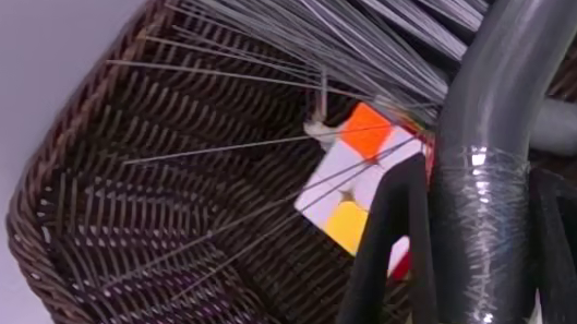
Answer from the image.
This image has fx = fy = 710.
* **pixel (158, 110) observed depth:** 34.6 centimetres
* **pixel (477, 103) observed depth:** 11.7 centimetres
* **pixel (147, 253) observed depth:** 37.0 centimetres
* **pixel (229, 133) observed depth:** 37.5 centimetres
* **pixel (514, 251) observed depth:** 11.3 centimetres
